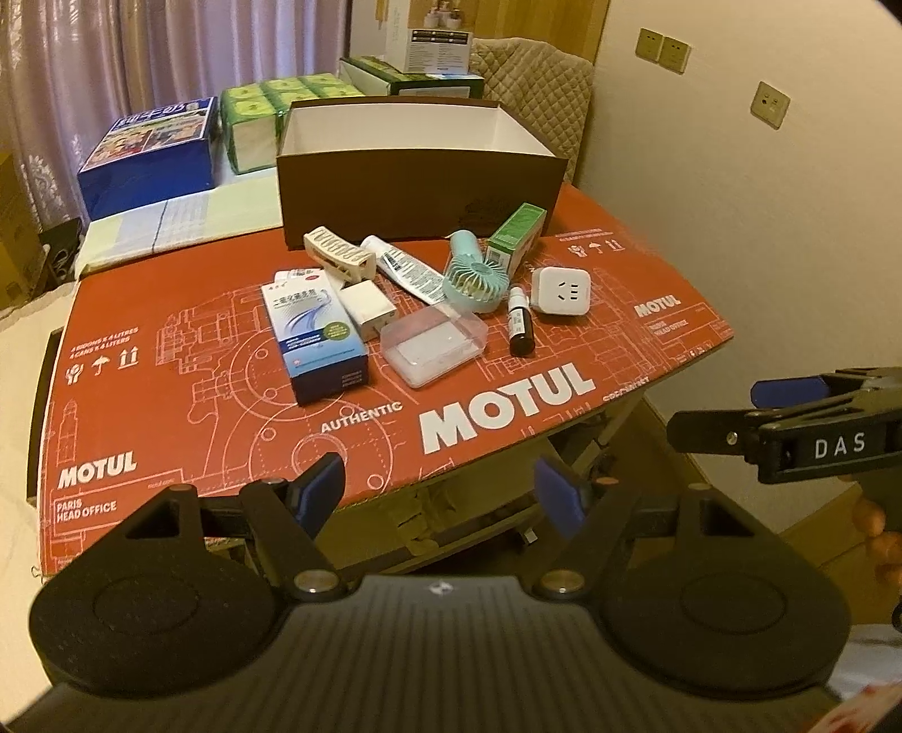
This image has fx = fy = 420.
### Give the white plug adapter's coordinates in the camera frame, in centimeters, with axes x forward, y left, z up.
(41.4, -12.3, 6.9)

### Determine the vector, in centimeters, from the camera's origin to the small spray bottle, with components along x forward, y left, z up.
(37.9, -7.3, 2.2)

